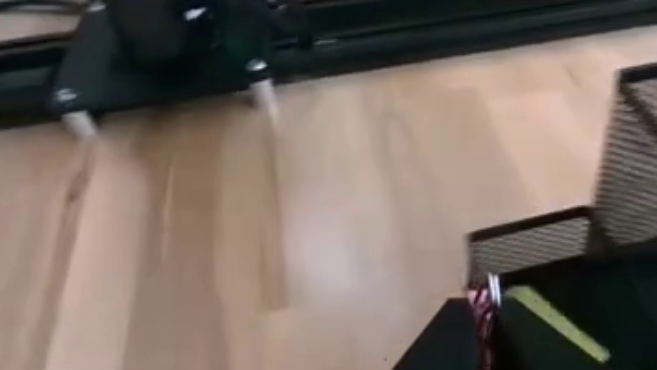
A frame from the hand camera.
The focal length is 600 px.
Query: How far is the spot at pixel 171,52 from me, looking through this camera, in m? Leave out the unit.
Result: 0.374
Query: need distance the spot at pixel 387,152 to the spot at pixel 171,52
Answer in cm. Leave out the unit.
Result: 14.3
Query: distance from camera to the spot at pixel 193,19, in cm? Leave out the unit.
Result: 37.1
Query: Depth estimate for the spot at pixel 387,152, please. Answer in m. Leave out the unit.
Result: 0.327
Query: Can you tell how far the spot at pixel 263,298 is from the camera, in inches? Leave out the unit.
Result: 10.6
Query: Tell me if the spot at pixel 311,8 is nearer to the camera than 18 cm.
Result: No.
